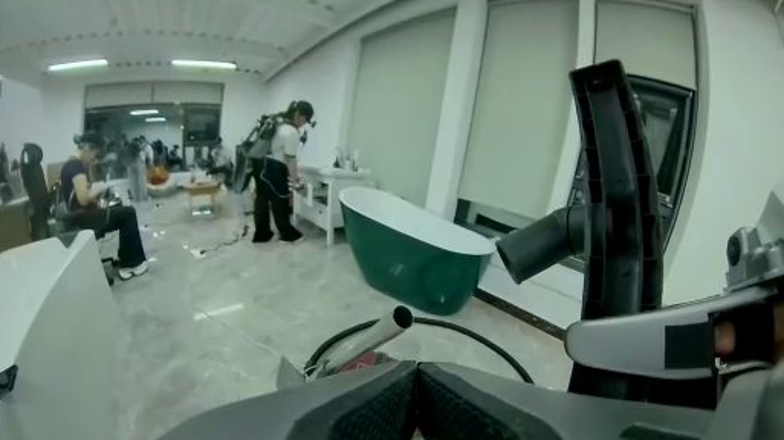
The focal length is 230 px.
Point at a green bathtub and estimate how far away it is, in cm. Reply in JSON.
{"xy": [413, 255], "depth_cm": 143.0}
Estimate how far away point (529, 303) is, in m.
1.571
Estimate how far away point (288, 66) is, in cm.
355.8
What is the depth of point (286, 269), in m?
1.773
